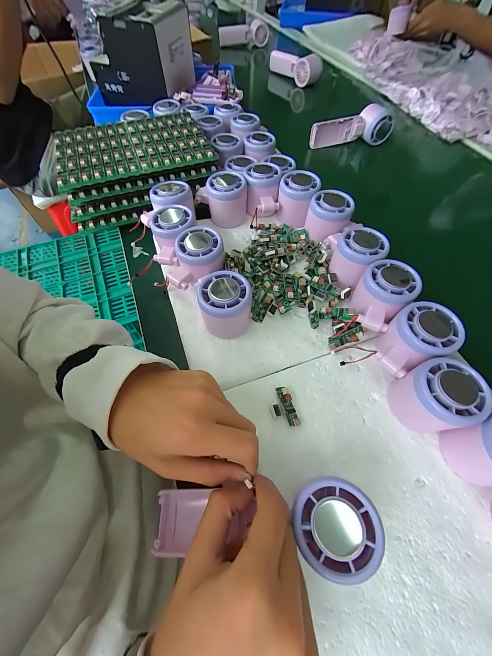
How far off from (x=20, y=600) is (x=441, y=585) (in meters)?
0.30

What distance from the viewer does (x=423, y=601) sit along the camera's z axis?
0.18 metres

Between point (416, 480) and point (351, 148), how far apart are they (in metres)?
0.62

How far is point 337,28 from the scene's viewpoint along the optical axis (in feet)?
3.18

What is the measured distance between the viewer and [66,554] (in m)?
0.18

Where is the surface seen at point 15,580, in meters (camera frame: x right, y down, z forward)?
(-0.160, 0.176, 0.162)

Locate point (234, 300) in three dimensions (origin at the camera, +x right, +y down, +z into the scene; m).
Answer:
(-0.012, -0.025, 0.246)

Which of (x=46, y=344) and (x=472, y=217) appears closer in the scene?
(x=46, y=344)

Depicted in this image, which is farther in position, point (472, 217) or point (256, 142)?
point (472, 217)

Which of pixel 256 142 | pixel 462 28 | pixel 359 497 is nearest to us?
pixel 359 497

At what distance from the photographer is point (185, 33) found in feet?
1.68

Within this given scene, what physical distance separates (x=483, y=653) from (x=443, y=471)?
111 millimetres

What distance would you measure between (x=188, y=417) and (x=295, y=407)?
11.9 centimetres

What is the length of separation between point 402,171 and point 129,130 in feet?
3.92

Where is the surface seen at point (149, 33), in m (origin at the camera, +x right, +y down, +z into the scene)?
(-0.170, -0.510, 0.454)

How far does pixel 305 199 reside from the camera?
0.35 m

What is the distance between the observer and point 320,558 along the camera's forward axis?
0.494 feet

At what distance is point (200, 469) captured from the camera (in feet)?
0.61

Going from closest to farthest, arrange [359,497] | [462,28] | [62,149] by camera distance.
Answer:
[359,497] < [62,149] < [462,28]

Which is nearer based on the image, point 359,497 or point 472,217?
point 359,497

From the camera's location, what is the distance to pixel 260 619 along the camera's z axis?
11.1 cm

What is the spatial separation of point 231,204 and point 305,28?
105.2cm

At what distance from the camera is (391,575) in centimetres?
18.5
